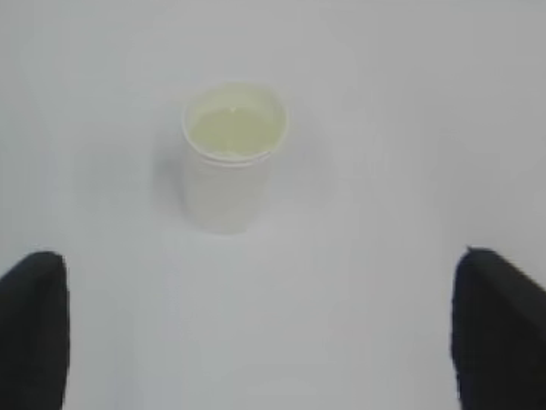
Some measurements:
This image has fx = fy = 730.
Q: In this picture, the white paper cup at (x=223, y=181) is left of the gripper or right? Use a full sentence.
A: Measured against the claw, the white paper cup at (x=223, y=181) lies left.
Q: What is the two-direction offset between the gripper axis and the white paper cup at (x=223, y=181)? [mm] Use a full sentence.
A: To line the gripper up with the white paper cup at (x=223, y=181) in its own frame, it should move 20 millimeters to the left and 130 millimeters down.
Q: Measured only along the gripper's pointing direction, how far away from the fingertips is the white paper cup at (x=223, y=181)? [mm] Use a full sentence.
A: Depth-wise, along the approach, the white paper cup at (x=223, y=181) lies in front of the fingers by 306 millimeters.
